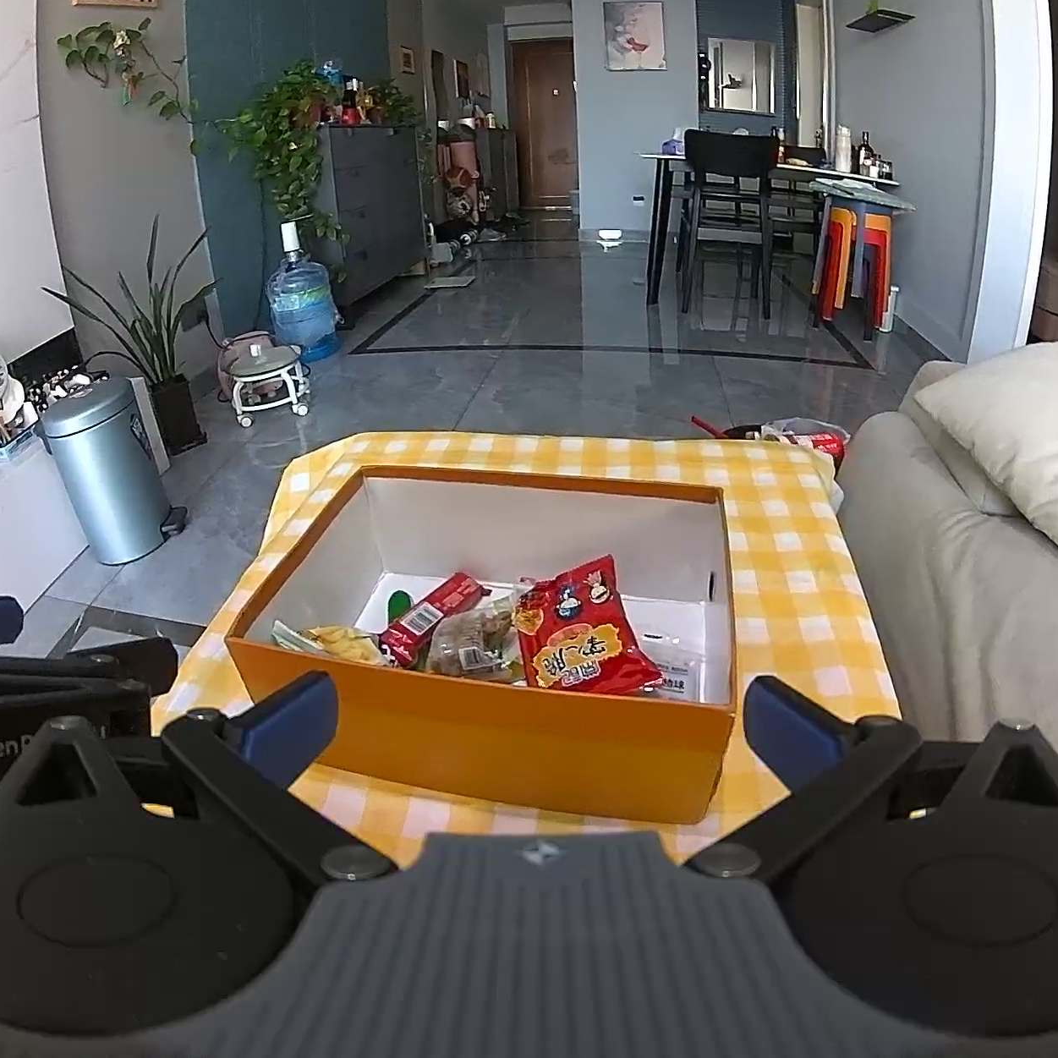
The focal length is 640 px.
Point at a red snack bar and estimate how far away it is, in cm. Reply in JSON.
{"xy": [578, 644], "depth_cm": 43.2}
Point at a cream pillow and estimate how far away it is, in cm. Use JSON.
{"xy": [1057, 422], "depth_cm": 56.0}
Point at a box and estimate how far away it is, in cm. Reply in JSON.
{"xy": [634, 758], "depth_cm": 32.3}
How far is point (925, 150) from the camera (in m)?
2.003
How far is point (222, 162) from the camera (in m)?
1.994
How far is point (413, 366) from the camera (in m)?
2.275
